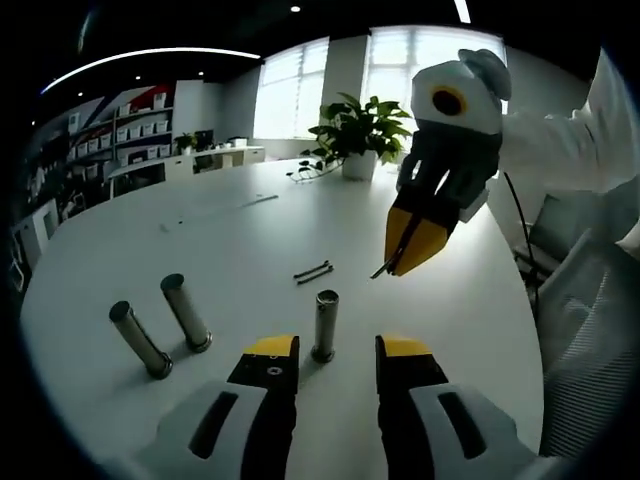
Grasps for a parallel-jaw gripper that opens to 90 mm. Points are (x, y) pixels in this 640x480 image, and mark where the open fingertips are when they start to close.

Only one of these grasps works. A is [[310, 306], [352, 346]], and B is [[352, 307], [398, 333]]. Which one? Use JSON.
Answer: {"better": "A", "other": "misses"}

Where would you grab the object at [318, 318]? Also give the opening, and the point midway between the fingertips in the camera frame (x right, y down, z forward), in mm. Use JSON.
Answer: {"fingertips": [[298, 324], [349, 331]], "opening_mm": 36, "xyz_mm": [-6, 58, 137]}

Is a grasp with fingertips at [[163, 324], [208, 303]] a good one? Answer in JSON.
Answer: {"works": true}

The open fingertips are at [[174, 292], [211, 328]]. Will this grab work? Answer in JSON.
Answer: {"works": true}

